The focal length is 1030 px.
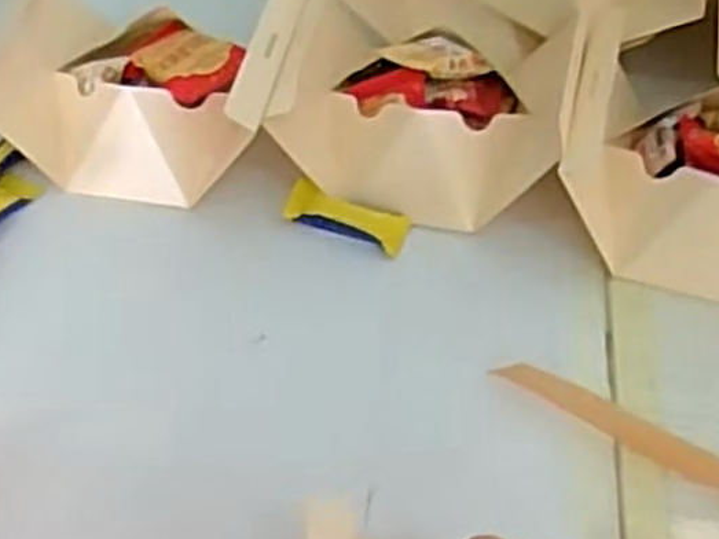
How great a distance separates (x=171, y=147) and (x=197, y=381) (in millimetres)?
133

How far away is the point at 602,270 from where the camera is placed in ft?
1.762

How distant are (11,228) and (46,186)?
35 millimetres

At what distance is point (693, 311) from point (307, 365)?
197 mm

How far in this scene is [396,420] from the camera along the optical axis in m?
0.479

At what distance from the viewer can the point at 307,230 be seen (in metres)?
0.546

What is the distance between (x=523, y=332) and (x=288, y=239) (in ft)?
0.430

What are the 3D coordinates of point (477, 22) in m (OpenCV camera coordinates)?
(0.070, -0.147, 0.624)

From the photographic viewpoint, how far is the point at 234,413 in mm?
480

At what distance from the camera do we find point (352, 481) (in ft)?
1.513

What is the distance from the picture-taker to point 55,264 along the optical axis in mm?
530

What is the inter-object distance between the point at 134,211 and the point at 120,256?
3.0 centimetres

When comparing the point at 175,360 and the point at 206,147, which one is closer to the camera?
the point at 175,360

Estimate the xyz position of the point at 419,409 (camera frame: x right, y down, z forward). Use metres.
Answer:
(0.028, 0.066, 0.482)

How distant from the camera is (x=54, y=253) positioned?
1.752ft

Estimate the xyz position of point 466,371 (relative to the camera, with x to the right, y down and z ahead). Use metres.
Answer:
(0.052, 0.049, 0.496)

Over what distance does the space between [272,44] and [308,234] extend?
0.101 meters

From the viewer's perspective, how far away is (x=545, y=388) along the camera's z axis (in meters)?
0.486

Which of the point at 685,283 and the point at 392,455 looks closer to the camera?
the point at 392,455

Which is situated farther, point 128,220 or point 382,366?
point 128,220

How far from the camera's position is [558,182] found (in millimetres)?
510
